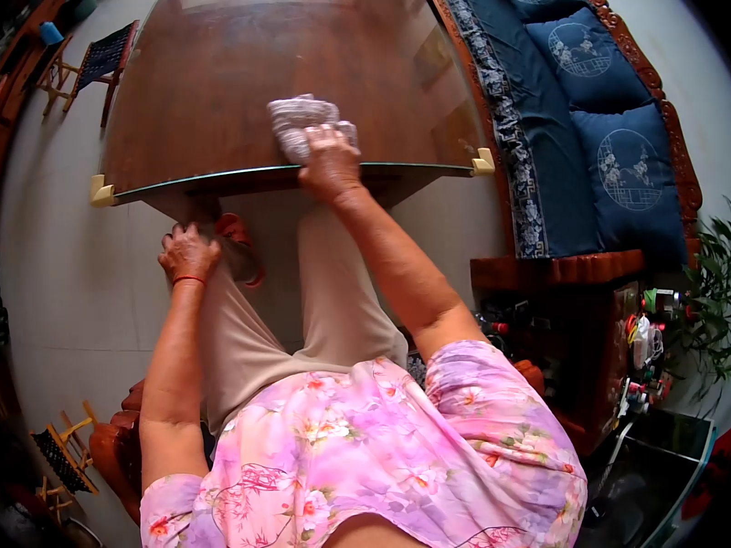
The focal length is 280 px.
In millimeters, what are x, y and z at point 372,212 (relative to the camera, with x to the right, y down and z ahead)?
(10, -79, 353)

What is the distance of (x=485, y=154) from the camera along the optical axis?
527 mm

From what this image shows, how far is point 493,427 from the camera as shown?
0.638 feet

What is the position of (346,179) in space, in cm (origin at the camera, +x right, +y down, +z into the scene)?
(-2.4, -12.6, 35.8)

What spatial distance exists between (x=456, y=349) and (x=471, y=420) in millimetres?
83

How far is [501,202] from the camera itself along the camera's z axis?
91.1 cm

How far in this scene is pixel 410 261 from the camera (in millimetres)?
335

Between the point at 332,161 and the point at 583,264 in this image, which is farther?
the point at 583,264

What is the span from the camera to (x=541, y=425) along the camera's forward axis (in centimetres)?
17.2

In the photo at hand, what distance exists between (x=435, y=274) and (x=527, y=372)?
335 mm

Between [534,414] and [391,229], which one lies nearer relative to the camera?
[534,414]

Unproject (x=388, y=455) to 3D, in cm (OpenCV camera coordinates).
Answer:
(2.3, 16.3, 21.3)

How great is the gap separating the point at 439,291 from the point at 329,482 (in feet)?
0.795

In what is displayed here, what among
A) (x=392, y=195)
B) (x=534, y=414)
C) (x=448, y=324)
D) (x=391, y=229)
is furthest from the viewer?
(x=392, y=195)

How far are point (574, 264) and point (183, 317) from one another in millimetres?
904

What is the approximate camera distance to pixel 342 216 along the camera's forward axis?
0.353 m

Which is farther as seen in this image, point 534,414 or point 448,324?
point 448,324

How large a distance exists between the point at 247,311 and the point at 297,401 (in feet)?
0.670

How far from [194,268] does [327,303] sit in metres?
0.223

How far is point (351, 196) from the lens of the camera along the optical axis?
353mm

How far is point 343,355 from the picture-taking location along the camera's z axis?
45.6cm

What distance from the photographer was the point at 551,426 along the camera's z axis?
0.557 feet

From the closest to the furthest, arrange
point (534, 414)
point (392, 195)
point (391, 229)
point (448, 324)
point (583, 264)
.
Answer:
point (534, 414), point (448, 324), point (391, 229), point (583, 264), point (392, 195)
